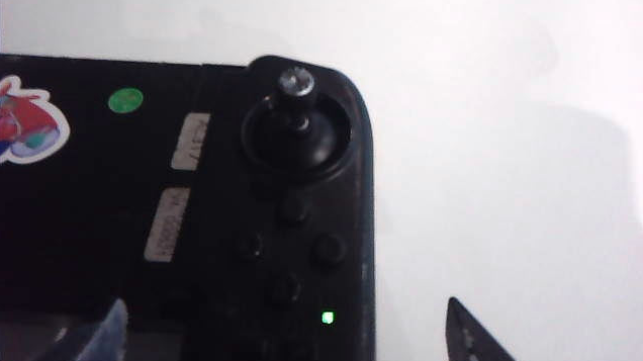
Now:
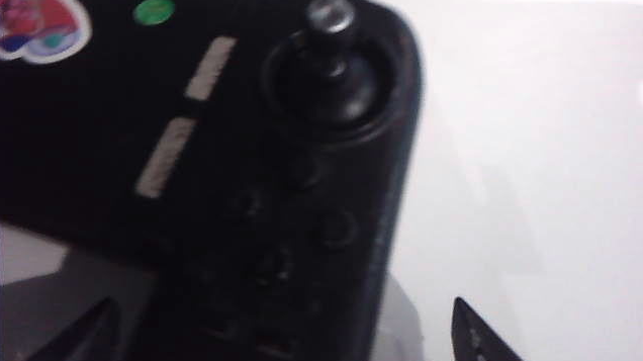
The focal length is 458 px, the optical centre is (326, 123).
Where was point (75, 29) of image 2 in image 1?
[54, 127]
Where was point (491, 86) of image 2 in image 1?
[419, 115]
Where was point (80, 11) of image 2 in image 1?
[55, 111]
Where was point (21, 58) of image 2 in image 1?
[7, 161]
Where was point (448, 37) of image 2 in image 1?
[377, 80]
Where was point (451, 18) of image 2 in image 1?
[376, 63]
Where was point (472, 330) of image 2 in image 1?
on the gripper
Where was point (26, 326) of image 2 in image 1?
out of view
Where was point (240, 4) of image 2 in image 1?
[202, 83]
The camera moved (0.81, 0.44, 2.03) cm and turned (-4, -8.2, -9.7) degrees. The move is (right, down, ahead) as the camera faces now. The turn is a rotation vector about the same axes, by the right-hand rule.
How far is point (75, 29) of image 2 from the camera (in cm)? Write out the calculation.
Same point in image 1: (54, 127)
Lens distortion: small
With the camera's turn undone = (54, 127) rotated by (4, 8.2, 9.7) degrees = (140, 58)
Shift in x = 140 − 75 = 65 px
Pixels from centre = 140 − 326 = -186 px
Depth = (focal length × move right − pixels from centre × move ahead) ÷ shift = (458 × 0.81 − (-186) × 2.03) ÷ 65 = (370.98 − (-377.58)) ÷ 65 = 748.56 ÷ 65 = 11.5 cm
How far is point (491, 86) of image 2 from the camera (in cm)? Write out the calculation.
Same point in image 1: (419, 115)
Lens distortion: small
With the camera's turn undone = (419, 115) rotated by (4, 8.2, 9.7) degrees = (493, 104)
Shift in y = 104 − 86 = 18 px
Pixels from centre = 104 − 123 = -19 px
Depth = (focal length × move down − pixels from centre × move ahead) ÷ shift = (458 × 0.44 − (-19) × 2.03) ÷ 18 = (201.52 − (-38.57)) ÷ 18 = 240.09 ÷ 18 = 13.3 cm
